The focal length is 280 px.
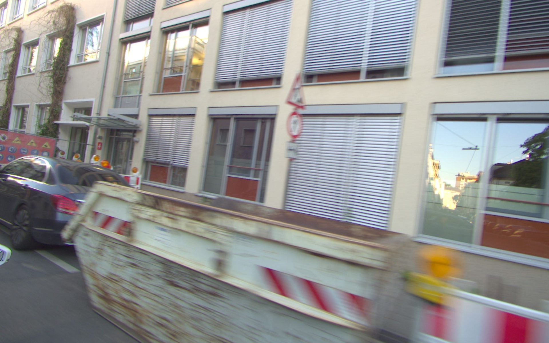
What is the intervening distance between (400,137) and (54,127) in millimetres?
16152

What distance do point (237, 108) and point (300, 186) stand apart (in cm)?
304

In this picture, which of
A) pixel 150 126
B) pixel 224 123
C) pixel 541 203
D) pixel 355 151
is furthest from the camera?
pixel 150 126

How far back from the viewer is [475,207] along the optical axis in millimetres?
5348

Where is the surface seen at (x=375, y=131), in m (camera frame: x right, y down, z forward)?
(2.21, -1.01, 6.26)

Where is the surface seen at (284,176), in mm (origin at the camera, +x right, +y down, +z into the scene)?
(231, -63, 7282)

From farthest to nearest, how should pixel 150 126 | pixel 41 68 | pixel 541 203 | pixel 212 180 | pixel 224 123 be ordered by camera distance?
pixel 212 180 → pixel 41 68 → pixel 150 126 → pixel 224 123 → pixel 541 203

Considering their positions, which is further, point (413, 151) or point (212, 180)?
point (212, 180)

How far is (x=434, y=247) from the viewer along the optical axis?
5.39m

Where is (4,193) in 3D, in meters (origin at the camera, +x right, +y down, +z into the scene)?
(-4.54, 0.23, 4.73)

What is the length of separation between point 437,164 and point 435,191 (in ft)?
18.9

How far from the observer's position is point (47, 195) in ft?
13.5

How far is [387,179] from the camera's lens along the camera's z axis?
606 cm

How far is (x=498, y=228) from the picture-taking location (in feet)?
16.8

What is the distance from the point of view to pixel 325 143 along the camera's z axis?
684 centimetres

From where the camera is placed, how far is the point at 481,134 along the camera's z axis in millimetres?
7362

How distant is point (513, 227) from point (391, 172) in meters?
2.23

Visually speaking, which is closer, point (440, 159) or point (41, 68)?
point (440, 159)

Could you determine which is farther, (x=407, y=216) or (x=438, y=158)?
(x=438, y=158)

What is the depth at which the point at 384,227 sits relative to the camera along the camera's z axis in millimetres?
5975

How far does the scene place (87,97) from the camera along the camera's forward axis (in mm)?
13119

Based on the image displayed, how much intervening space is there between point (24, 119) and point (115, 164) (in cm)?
1310

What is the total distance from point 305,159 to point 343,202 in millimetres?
1385
